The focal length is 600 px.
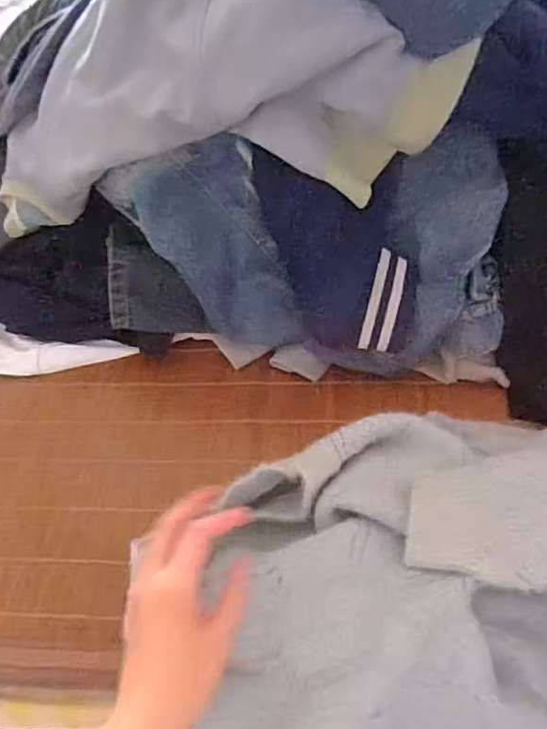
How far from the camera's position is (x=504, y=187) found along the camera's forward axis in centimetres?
57.6

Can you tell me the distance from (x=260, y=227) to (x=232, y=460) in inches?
9.22

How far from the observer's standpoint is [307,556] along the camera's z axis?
458 millimetres

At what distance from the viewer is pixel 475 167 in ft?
1.89

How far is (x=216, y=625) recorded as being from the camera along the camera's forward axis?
1.226 feet

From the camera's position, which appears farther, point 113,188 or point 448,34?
point 113,188

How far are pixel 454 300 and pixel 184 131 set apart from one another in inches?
11.54

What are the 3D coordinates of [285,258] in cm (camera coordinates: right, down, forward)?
(1.2, -10.6, 60.3)

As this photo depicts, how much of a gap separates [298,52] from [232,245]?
0.18m

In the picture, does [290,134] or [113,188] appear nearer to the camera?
[290,134]

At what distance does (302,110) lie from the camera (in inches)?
20.57

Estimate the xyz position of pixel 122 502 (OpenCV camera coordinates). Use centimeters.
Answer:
(-14.5, 13.3, 57.5)

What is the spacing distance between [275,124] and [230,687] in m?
0.45

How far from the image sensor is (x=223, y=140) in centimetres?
56.9

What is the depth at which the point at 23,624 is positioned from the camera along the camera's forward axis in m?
0.51

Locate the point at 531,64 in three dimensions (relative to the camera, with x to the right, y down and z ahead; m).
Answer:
(0.238, -0.277, 0.556)

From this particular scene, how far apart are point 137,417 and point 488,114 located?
1.510 feet

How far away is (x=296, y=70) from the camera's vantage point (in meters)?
0.51

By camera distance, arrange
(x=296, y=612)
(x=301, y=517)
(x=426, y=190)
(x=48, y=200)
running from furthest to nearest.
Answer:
(x=48, y=200) > (x=426, y=190) > (x=301, y=517) > (x=296, y=612)

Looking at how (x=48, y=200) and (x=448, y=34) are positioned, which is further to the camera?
(x=48, y=200)

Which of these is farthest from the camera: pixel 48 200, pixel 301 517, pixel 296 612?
pixel 48 200

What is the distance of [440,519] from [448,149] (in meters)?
0.34

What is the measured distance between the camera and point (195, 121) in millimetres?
524
